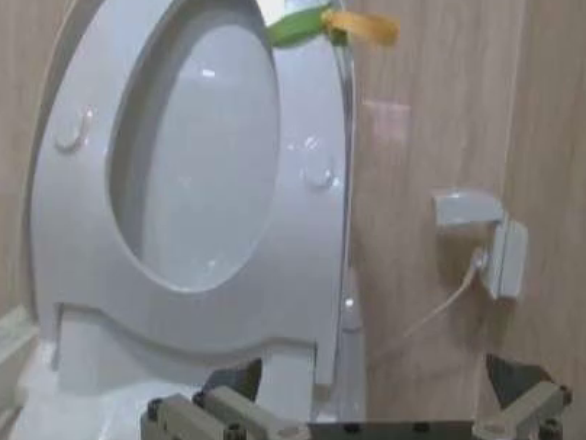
### Tell which is farther away: pixel (460,54) or the toilet lid seen at (202,148). Return JSON.
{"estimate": "pixel (460,54)"}

### How far does the camera sit from pixel (216,129)? Use centimeters. Return JSON.
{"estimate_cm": 65.1}

### In terms of distance to the camera, which is greater: pixel (441,53) or pixel (126,333)? Return JSON.
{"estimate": "pixel (441,53)"}

### I want to know how far pixel (238,15) is from the camera. Use centimeters. Return JSON.
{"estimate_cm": 65.9}

### From this vantage point, how far off is pixel (147,18)? Use centimeters. Return JSON.
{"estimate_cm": 63.6}

### distance from camera to pixel (370,357)? Use centimeters. Return JSON.
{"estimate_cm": 91.5}

### Estimate the distance that separates pixel (370,357) and the toilet lid seen at (202,148). Use centimeters. Return JSON.
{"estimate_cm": 47.1}

